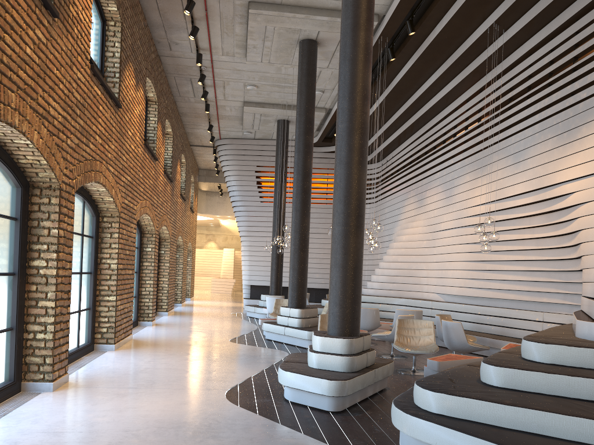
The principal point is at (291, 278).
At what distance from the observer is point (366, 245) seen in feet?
58.6

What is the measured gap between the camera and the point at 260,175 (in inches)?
726

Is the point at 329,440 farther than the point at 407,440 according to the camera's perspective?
Yes

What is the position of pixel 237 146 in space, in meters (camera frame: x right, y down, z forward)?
(-1.92, -4.72, 18.34)

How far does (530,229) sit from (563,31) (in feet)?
9.99

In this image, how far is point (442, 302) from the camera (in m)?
11.2

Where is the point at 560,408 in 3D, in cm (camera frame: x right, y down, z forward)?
(183, 89, 348)

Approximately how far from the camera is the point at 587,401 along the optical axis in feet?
12.2

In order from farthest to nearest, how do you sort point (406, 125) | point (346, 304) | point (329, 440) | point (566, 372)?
point (406, 125) > point (346, 304) > point (329, 440) > point (566, 372)

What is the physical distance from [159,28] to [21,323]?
7.24 m

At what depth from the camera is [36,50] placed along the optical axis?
15.4 ft

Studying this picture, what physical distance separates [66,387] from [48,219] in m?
1.87

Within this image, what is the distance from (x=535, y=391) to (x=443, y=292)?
7.71m

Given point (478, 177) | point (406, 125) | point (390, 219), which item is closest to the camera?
point (478, 177)

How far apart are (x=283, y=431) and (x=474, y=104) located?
8.76m

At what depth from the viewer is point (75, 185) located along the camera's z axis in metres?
5.99

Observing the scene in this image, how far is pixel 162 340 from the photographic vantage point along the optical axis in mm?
9695

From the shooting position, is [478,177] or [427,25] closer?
[427,25]

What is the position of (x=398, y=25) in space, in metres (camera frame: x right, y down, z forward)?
(1.93, -4.56, 9.22)

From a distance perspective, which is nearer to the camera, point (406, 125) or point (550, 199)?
point (550, 199)

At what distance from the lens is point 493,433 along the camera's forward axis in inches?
135

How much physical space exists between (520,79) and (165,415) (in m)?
8.01

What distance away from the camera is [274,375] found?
6.96 meters
